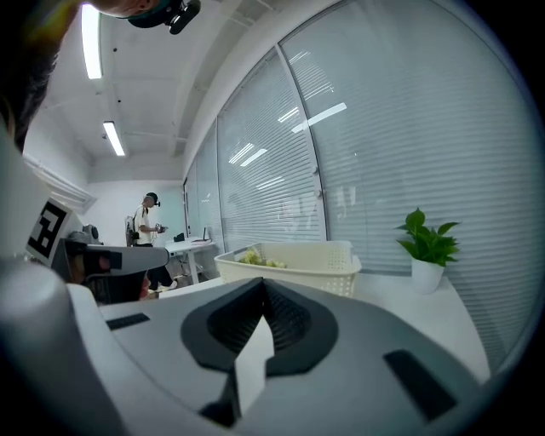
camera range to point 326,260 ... 40.5 cm
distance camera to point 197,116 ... 210.6 cm
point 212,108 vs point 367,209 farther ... Point 212,108
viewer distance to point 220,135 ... 127.6 cm
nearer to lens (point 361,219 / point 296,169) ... Point 361,219
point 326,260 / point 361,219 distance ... 20.5 cm
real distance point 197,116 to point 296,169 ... 291.2 cm
